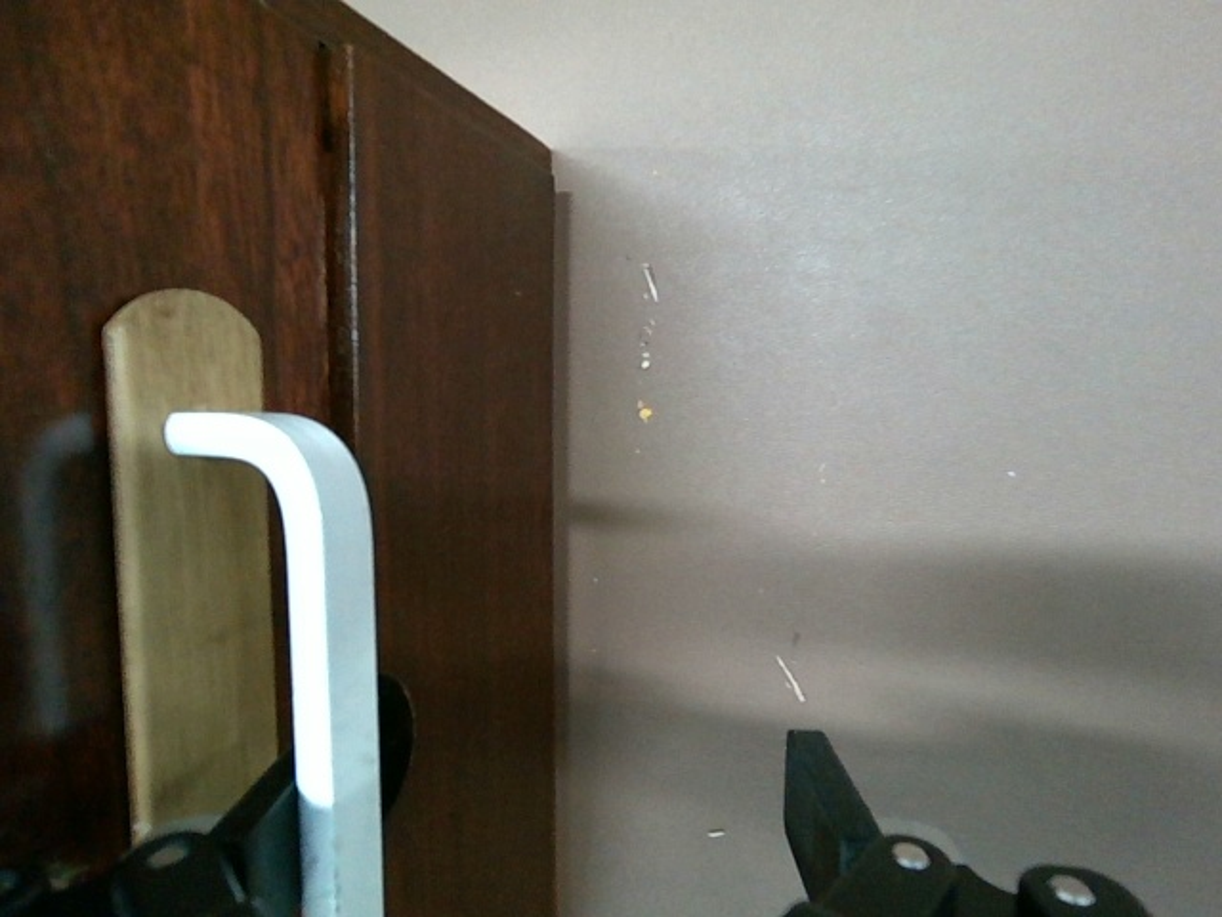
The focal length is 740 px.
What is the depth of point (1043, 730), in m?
0.222
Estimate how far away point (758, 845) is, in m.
0.258
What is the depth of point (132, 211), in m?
0.120
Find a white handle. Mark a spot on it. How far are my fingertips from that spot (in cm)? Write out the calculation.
Where the fingertips would meet: at (570, 746), depth ≈ 16.4 cm
White handle: at (312, 472), depth ≈ 11.9 cm
Forward = object depth - fingertip depth = 11.9 - 16.4 = -4.5 cm
Right of the fingertips ≈ -3.9 cm
Down from the fingertips ≈ -6.1 cm
Total distance = sqrt(forward^2 + right^2 + down^2) = sqrt((-4.5)^2 + (-3.9)^2 + (-6.1)^2) = 8.5 cm
